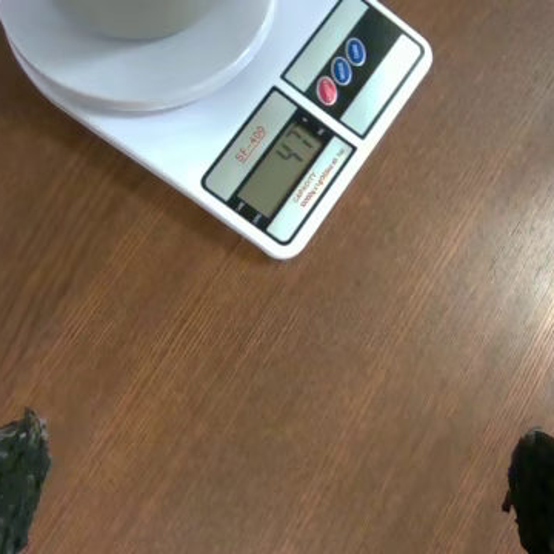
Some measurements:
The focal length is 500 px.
> Side offset from my fingertips to the scale located at (250, 105), in centimetres? Round it. Return JSON. Count left as positive.
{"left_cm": 2}
> What's the depth of the scale located at (250, 105) in this frame, in centimetres? Round it. Return JSON.
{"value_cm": 26}
> Are the gripper fingertips closer than 30 cm to the display located at (291, 156)? Return JSON.
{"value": true}
